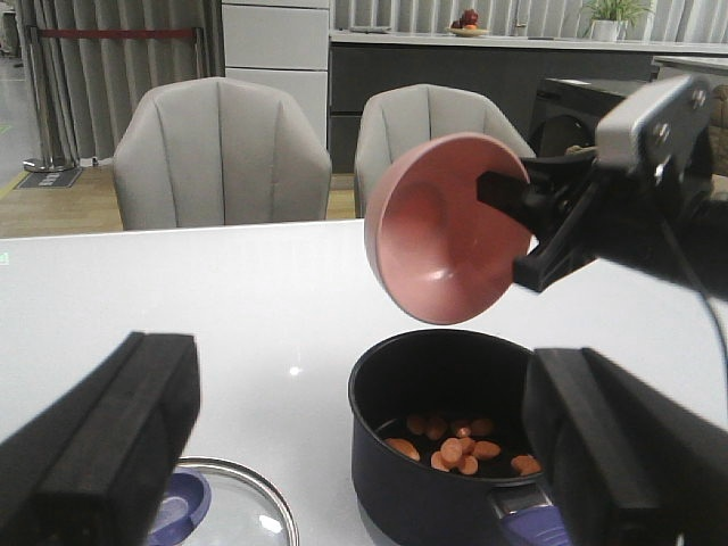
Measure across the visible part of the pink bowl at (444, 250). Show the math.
Real span ≈ 12.6 cm
Opposite edges: (442, 137), (452, 323)
Span in pixels = √((452 − 442)² + (323 − 137)²) = 186 px
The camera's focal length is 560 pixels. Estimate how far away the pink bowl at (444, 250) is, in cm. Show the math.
Depth = focal length × real span ÷ span in pixels = 560 × 12.6 ÷ 186 = 37.9 cm
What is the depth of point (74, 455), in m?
0.07
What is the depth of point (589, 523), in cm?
7.8
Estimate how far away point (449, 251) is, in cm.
41.5
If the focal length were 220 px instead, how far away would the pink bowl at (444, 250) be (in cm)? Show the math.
Depth = focal length × real span ÷ span in pixels = 220 × 12.6 ÷ 186 = 14.9 cm
